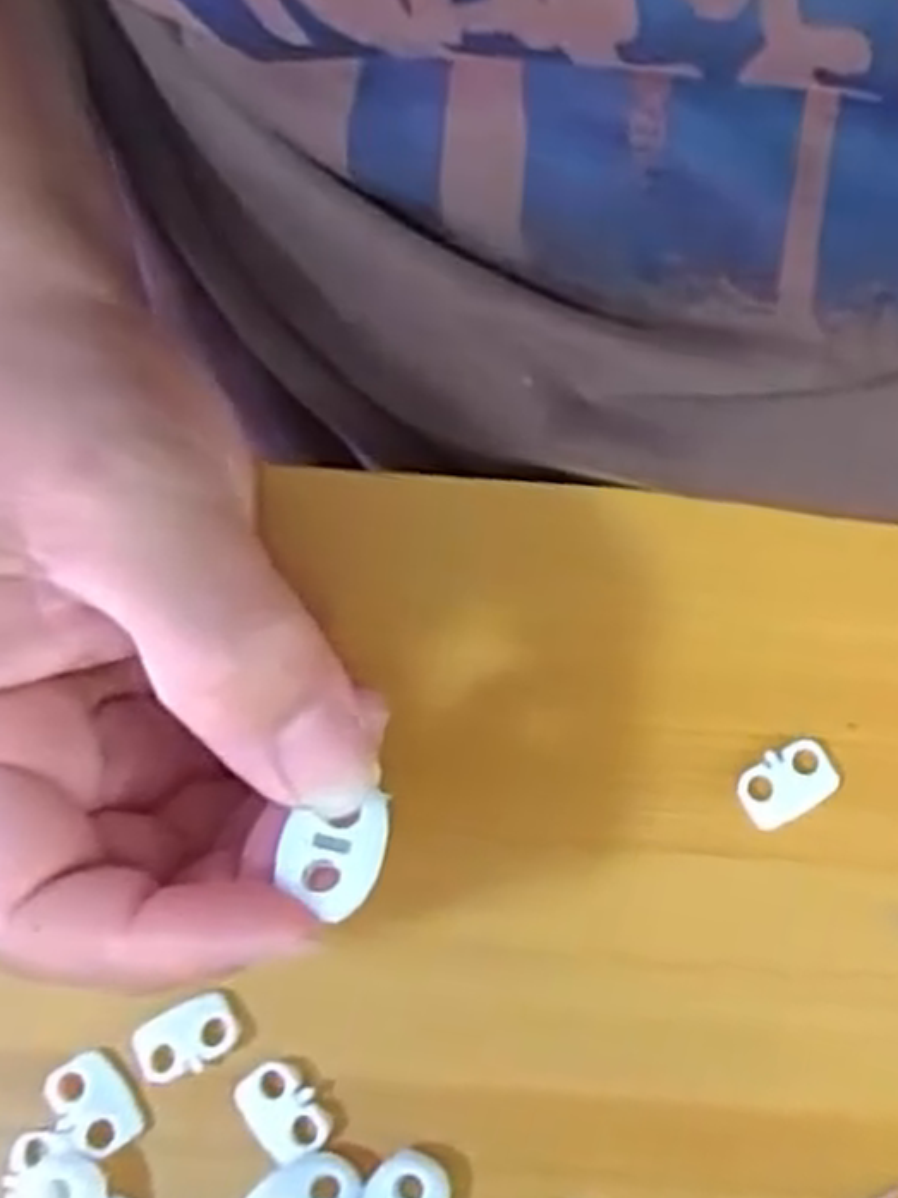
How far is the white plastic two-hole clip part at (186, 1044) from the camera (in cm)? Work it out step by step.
Edges: (135, 1066), (238, 1015)
Actual size ≈ 2.1 cm
Size in the image = sqrt((238 - 135)^2 + (1066 - 1015)^2) = 115 px
Focal length ≈ 1320 px
Distance from the camera = focal length * actual size / size in the image = 1320 * 2.1 / 115 = 24.1 cm
